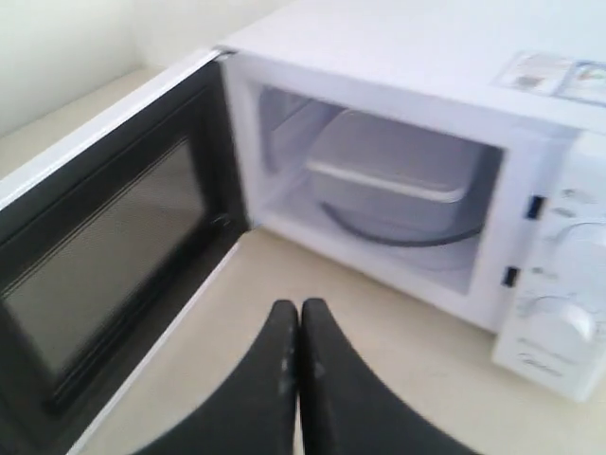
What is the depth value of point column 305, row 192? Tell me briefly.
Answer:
Roughly 0.628 m.
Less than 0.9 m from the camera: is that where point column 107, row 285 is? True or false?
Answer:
True
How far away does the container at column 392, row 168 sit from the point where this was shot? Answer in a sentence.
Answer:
I'd say 0.525 m.
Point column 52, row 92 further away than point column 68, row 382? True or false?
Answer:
True
